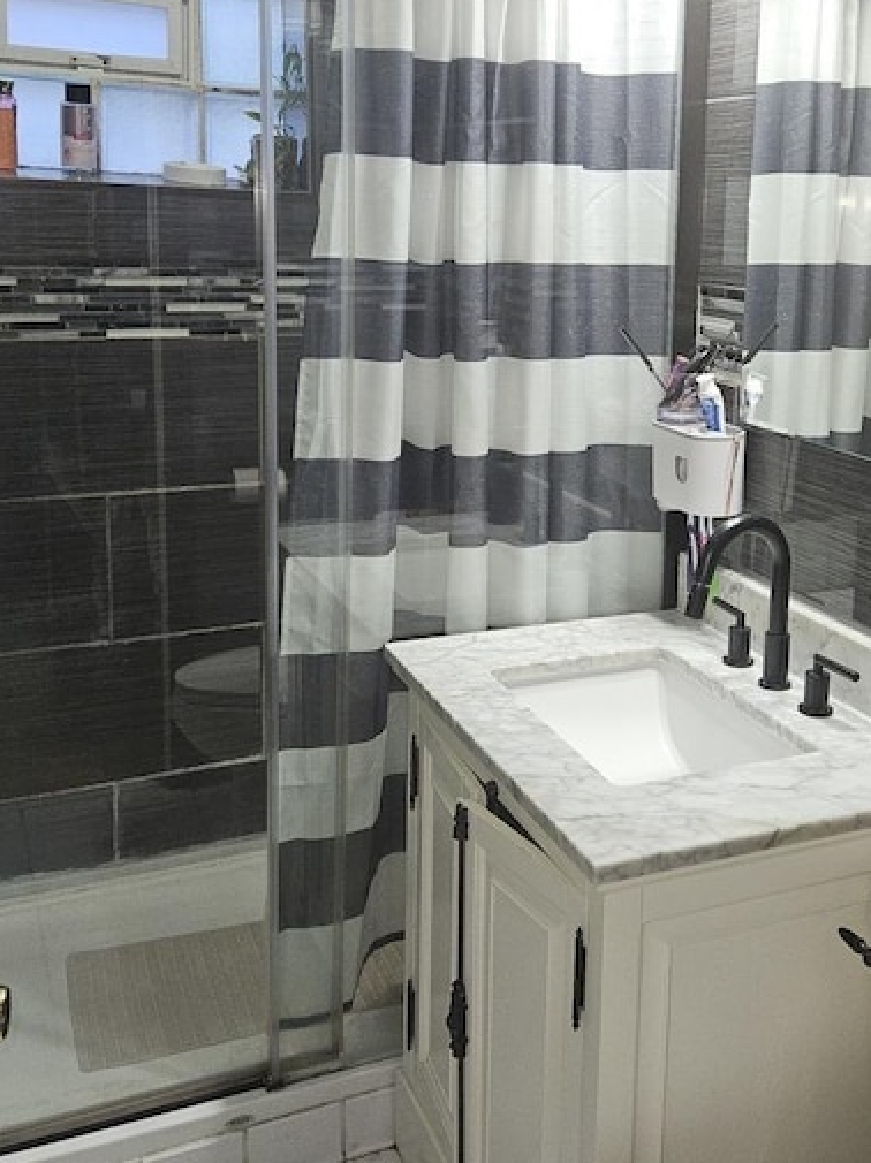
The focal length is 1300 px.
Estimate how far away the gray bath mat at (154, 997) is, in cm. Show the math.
Edge pixels: (69, 1014), (267, 980)
Actual size ~ 37.7 cm
Size in the image = sqrt((267 - 69)**2 + (1014 - 980)**2) = 201 px
Distance = focal length * actual size / size in the image = 1300 * 37.7 / 201 = 243.8 cm
